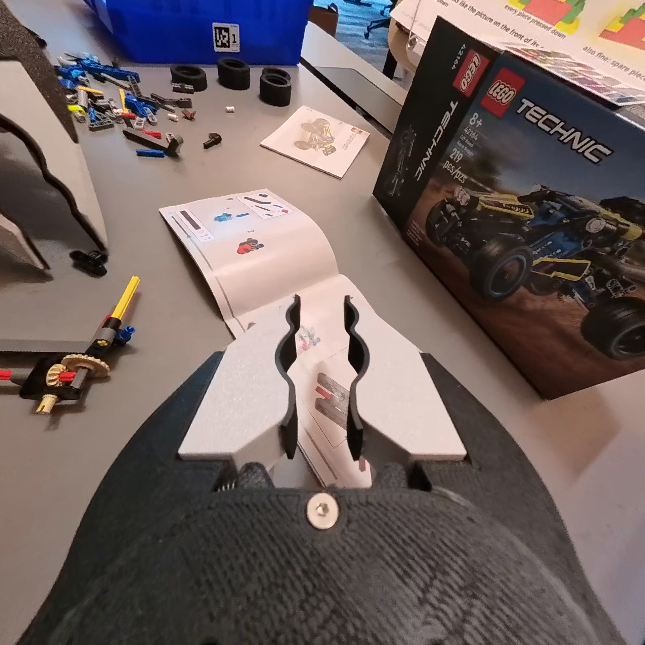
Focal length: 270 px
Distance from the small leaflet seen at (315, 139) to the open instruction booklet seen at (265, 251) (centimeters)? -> 23.4
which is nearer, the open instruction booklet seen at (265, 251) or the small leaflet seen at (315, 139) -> open instruction booklet
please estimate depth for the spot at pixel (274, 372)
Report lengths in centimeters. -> 8.5
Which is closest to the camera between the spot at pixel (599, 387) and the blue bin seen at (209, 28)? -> spot at pixel (599, 387)
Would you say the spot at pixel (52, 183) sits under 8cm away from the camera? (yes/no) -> No.
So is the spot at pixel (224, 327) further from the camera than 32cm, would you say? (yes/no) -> No.
